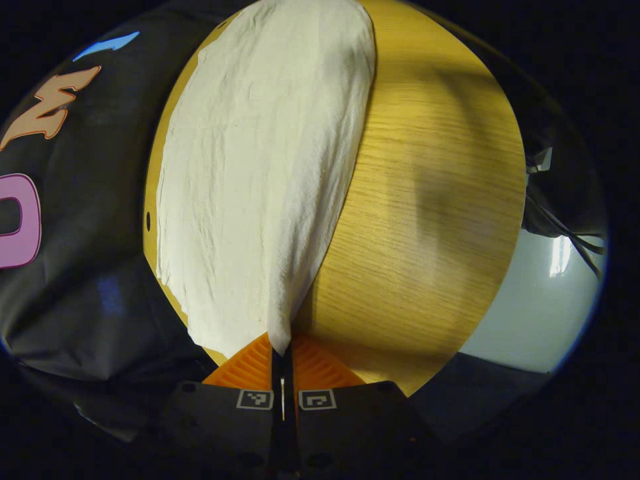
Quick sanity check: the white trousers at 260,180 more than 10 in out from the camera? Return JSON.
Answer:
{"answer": false}
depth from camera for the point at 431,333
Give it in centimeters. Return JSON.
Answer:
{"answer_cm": 8.2}
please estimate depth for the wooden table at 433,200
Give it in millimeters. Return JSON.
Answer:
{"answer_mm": 79}
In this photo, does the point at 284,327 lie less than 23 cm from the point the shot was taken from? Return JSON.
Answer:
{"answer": true}
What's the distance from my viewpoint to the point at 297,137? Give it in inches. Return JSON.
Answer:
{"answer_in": 4.4}
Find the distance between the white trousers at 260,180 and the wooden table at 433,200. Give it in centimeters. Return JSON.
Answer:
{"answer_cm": 10.7}
